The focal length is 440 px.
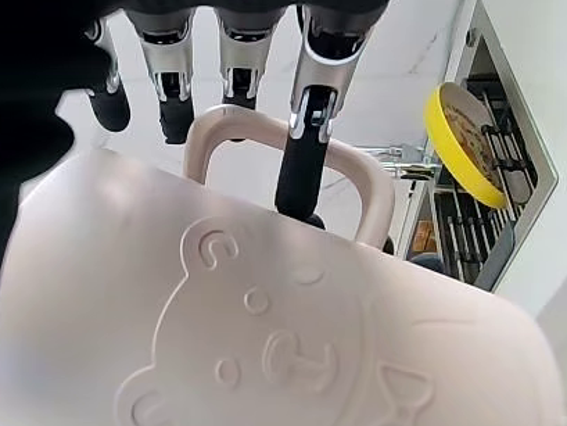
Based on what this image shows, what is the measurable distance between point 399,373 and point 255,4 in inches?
3.27

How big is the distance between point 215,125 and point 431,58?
2.797 feet

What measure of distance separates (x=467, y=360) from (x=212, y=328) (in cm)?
5.8

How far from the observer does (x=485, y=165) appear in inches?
23.07

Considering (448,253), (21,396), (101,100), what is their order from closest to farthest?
(21,396) → (101,100) → (448,253)

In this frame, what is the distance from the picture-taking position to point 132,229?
0.098 meters

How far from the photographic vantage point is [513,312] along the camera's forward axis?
0.124 m

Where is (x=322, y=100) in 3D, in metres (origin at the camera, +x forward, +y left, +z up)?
(0.126, -0.011, 0.032)

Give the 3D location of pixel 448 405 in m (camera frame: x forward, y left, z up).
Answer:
(0.103, -0.034, -0.041)

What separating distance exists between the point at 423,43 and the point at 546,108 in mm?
474

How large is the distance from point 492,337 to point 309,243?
4.7 centimetres

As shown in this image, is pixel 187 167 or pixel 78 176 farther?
pixel 187 167

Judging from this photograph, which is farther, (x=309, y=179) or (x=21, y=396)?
(x=309, y=179)

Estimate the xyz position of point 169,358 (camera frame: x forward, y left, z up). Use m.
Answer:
(0.092, 0.024, -0.031)

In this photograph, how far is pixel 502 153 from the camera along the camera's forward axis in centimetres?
59.5

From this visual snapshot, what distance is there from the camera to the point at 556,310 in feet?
1.482

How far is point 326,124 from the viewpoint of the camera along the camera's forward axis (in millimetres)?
132

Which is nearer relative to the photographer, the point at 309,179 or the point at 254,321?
the point at 254,321

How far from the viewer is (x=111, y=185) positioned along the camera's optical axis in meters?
0.102

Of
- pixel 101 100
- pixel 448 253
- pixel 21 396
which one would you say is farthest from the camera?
pixel 448 253

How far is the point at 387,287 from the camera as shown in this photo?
11.2cm

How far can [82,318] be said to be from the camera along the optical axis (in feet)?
0.294

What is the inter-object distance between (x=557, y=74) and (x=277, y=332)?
0.442 meters
